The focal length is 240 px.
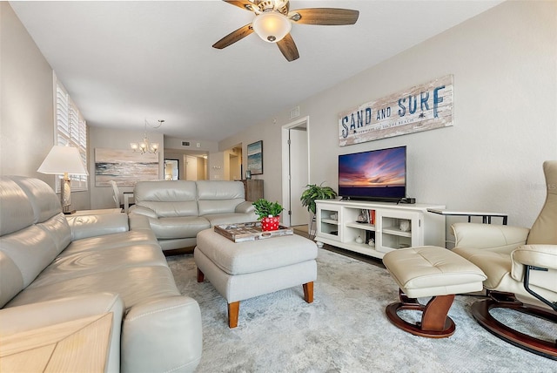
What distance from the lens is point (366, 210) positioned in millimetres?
2998

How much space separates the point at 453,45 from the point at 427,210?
1.67m

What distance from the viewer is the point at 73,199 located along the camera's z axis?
14.2 ft

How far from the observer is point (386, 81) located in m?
2.96

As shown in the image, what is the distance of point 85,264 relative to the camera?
1377 millimetres

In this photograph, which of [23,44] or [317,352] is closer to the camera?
[317,352]

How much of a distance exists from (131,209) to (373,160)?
3156mm

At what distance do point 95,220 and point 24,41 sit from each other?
74.2 inches

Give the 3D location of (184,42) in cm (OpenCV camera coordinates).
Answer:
(-101, -155, 255)

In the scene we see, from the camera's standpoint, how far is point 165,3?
201 cm

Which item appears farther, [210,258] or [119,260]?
[210,258]

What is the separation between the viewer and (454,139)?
2361mm

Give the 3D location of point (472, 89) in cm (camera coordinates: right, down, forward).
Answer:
(181, -91, 223)

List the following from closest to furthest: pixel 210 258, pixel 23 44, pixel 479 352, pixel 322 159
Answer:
pixel 479 352 < pixel 210 258 < pixel 23 44 < pixel 322 159

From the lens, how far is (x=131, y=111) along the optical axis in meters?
4.88

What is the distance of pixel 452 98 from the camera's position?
2.35 m

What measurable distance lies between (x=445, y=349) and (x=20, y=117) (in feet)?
12.3

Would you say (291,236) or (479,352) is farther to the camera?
(291,236)

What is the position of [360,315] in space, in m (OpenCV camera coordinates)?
(0.56, 0.88, 1.61)

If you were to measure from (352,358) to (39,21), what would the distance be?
3.69 m

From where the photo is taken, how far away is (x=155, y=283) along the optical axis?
1096 mm

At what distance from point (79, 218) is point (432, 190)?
3.46 meters

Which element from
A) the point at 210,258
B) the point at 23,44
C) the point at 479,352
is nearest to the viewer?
the point at 479,352
